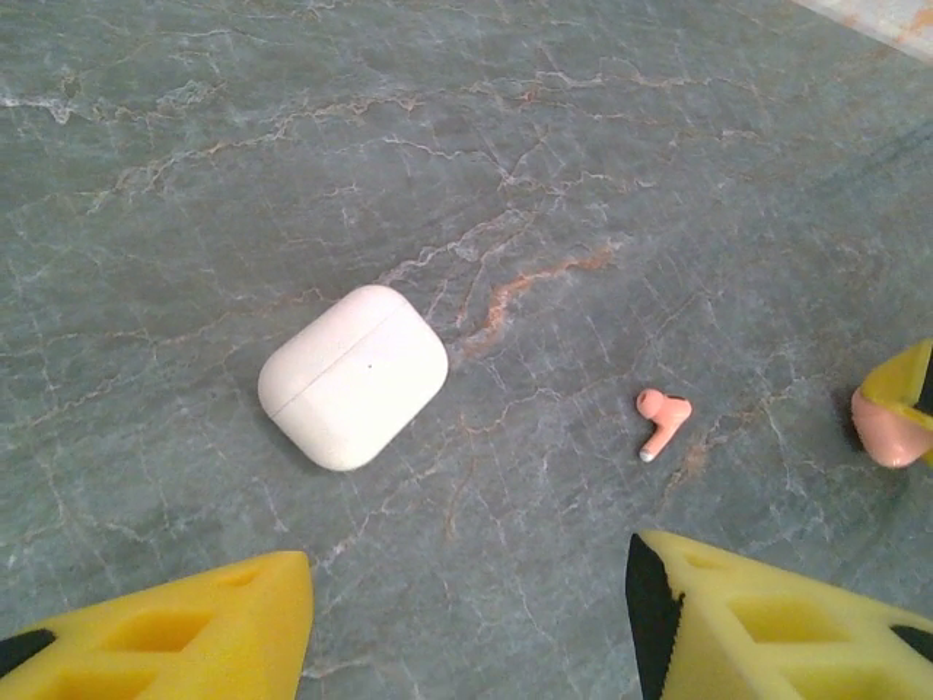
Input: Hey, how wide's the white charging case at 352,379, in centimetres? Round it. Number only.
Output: 6
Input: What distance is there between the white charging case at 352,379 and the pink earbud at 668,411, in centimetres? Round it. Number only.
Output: 14
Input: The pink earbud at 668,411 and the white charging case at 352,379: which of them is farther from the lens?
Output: pink earbud
